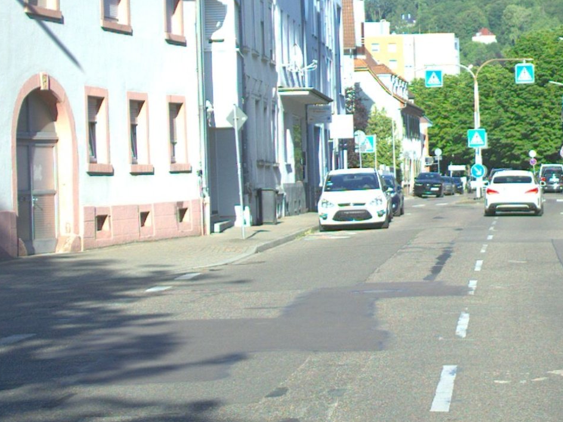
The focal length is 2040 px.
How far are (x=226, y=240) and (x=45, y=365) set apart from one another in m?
26.1

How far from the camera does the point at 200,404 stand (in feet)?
44.2

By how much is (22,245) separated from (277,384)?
23.1 metres

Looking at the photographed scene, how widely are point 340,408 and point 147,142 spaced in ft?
103

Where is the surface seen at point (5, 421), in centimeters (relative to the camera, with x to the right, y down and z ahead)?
(-177, 134, 1325)

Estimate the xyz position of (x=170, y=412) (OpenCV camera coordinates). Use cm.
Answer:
(-70, 128, 1313)

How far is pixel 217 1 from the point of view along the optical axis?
4866 centimetres

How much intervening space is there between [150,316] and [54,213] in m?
17.1

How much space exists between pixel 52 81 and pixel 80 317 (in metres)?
16.3

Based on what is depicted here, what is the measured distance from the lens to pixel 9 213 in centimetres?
3476

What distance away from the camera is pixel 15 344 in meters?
19.5

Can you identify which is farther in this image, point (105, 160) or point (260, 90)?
point (260, 90)

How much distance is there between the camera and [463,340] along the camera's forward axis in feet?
59.7

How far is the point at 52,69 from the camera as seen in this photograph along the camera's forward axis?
1535 inches

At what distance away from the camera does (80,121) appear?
40760 mm

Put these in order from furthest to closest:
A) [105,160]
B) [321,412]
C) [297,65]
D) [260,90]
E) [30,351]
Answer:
1. [297,65]
2. [260,90]
3. [105,160]
4. [30,351]
5. [321,412]

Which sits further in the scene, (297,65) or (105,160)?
(297,65)

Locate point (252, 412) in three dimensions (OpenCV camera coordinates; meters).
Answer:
(-0.18, 1.25, 12.87)

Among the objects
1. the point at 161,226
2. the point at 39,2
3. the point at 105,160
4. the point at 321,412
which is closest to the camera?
the point at 321,412

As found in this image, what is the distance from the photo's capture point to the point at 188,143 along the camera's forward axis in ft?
153

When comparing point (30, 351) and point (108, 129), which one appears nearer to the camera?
point (30, 351)

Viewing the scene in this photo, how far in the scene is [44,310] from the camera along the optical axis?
2500cm

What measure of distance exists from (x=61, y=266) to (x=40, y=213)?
342 centimetres
